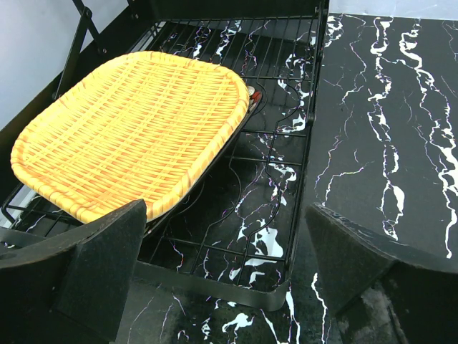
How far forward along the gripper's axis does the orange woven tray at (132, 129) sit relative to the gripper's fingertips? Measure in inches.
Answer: 5.1
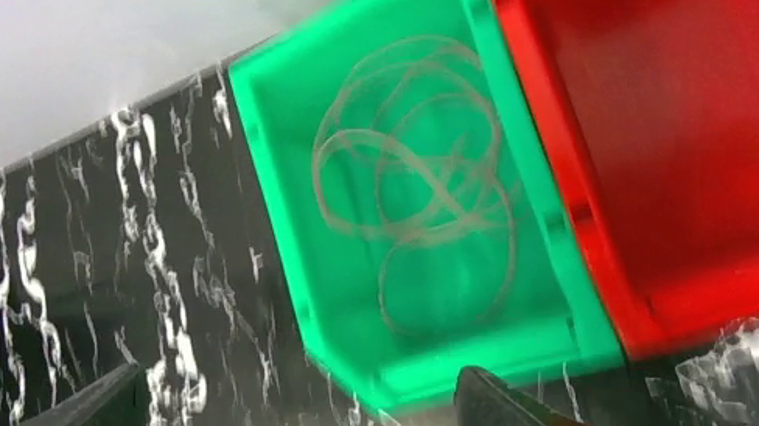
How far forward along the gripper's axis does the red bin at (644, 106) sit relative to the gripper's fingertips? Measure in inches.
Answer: 6.2
